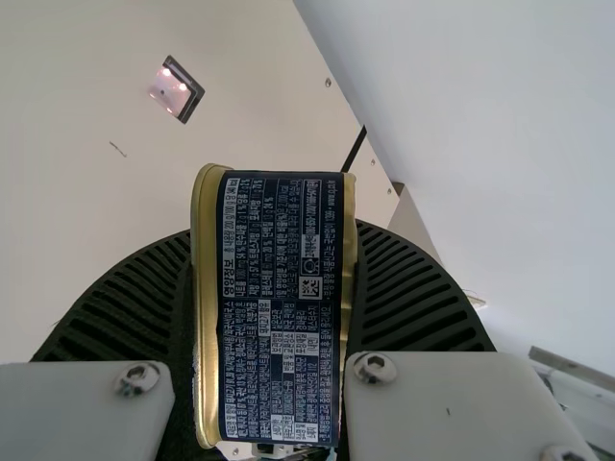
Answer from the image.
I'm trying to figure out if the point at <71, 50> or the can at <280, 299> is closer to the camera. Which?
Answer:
The can at <280, 299>, it seems.
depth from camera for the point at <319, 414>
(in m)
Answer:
0.110 m.
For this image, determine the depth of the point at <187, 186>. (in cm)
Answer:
Around 47.9 cm.
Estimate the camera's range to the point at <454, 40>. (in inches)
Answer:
Roughly 21.0 in from the viewpoint.
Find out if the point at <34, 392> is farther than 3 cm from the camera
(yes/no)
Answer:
Yes.
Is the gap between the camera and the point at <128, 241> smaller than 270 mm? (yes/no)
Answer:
No.
